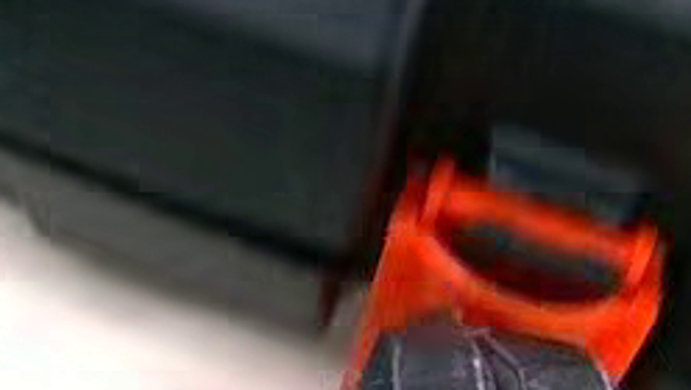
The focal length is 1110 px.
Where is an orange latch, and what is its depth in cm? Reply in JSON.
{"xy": [491, 257], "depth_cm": 10.5}
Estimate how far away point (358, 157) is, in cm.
10.1
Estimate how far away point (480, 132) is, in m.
0.105
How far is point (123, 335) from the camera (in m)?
0.130
